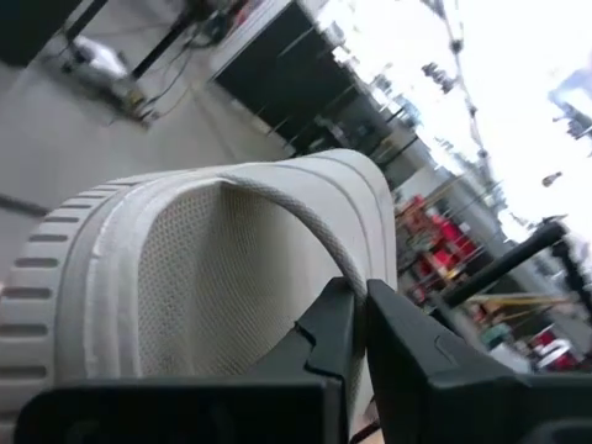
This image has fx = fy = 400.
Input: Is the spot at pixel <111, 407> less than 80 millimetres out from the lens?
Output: yes
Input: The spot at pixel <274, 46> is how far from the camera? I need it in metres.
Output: The camera sees the spot at pixel <274, 46> at a depth of 3.719 metres.
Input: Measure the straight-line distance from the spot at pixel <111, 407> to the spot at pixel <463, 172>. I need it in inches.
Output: Straight-line distance, the spot at pixel <111, 407> to the spot at pixel <463, 172>: 171.7 inches.
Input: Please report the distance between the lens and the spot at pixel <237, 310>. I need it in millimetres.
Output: The range from the camera to the spot at pixel <237, 310> is 131 millimetres.
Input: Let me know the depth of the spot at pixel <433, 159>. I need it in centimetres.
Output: Relative to the camera, the spot at pixel <433, 159> sits at a depth of 400.9 centimetres.
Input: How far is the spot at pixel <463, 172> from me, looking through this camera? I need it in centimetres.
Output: Looking through the camera, the spot at pixel <463, 172> is about 400.4 centimetres away.
